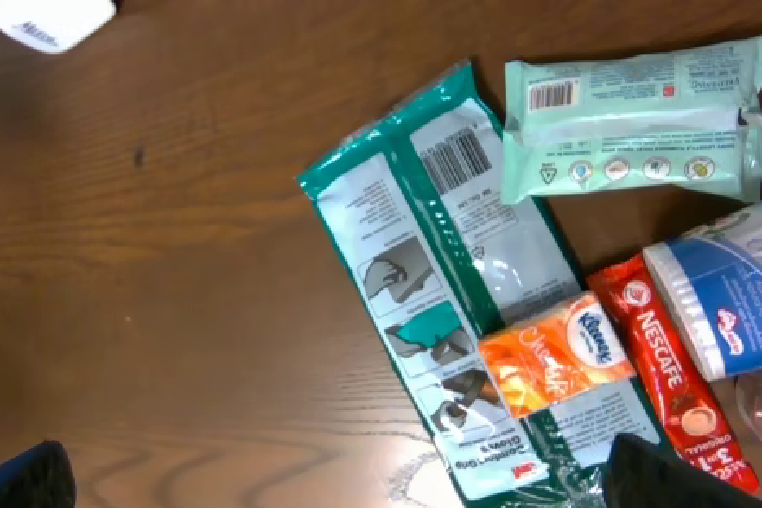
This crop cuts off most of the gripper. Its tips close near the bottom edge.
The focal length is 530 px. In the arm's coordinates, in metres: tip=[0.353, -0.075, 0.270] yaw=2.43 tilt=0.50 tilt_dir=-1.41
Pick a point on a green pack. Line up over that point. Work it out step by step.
Green pack: pixel (464, 310)
Spot straight below the gripper: (490, 300)
Gap right in the image ≈ -0.016 m
Gap up in the image ≈ -0.007 m
Image right, in the arm's axes = (cos(yaw), sin(yaw)) = (cos(2.43), sin(2.43)) = (-0.757, 0.653)
Image up, in the arm's axes = (-sin(yaw), cos(yaw)) = (-0.653, -0.757)
Move = gap right × image right + gap up × image up = -0.016 × (-0.757, 0.653) + (-0.007) × (-0.653, -0.757) = (0.017, -0.005) m
Target = tip + move = (0.353, -0.075) + (0.017, -0.005) = (0.370, -0.080) m
Distance to move = √(0.017² + (-0.005)²) = 0.018 m
Already lined up (within 0.02 m)? 0.018 < 0.02, so yes
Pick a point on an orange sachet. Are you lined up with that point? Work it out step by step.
Orange sachet: pixel (554, 349)
Spot straight below the gripper: (490, 300)
Gap right in the image ≈ 0.039 m
Gap up in the image ≈ -0.023 m
Image right, in the arm's axes = (cos(yaw), sin(yaw)) = (cos(2.43), sin(2.43)) = (-0.757, 0.653)
Image up, in the arm's axes = (-sin(yaw), cos(yaw)) = (-0.653, -0.757)
Move = gap right × image right + gap up × image up = 0.039 × (-0.757, 0.653) + (-0.023) × (-0.653, -0.757) = (-0.015, 0.043) m
Target = tip + move = (0.353, -0.075) + (-0.015, 0.043) = (0.338, -0.032) m
Distance to move = √((-0.015)² + 0.043²) = 0.046 m
Lined up (within 0.02 m)? 0.046 ≥ 0.02, so no
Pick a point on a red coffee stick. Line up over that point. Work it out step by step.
Red coffee stick: pixel (668, 375)
Spot straight below the gripper: (490, 300)
Gap right in the image ≈ 0.101 m
Gap up in the image ≈ -0.039 m
Image right, in the arm's axes = (cos(yaw), sin(yaw)) = (cos(2.43), sin(2.43)) = (-0.757, 0.653)
Image up, in the arm's axes = (-sin(yaw), cos(yaw)) = (-0.653, -0.757)
Move = gap right × image right + gap up × image up = 0.101 × (-0.757, 0.653) + (-0.039) × (-0.653, -0.757) = (-0.051, 0.095) m
Target = tip + move = (0.353, -0.075) + (-0.051, 0.095) = (0.302, 0.020) m
Distance to move = √((-0.051)² + 0.095²) = 0.108 m
Already lined up (within 0.02 m)? 0.108 ≥ 0.02, so no
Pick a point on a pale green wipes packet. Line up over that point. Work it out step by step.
Pale green wipes packet: pixel (635, 131)
Spot straight below the gripper: (490, 300)
Gap right in the image ≈ 0.074 m
Gap up in the image ≈ 0.098 m
Image right, in the arm's axes = (cos(yaw), sin(yaw)) = (cos(2.43), sin(2.43)) = (-0.757, 0.653)
Image up, in the arm's axes = (-sin(yaw), cos(yaw)) = (-0.653, -0.757)
Move = gap right × image right + gap up × image up = 0.074 × (-0.757, 0.653) + 0.098 × (-0.653, -0.757) = (-0.120, -0.026) m
Target = tip + move = (0.353, -0.075) + (-0.120, -0.026) = (0.233, -0.101) m
Distance to move = √((-0.120)² + (-0.026)²) = 0.123 m
Already lined up (within 0.02 m)? 0.123 ≥ 0.02, so no
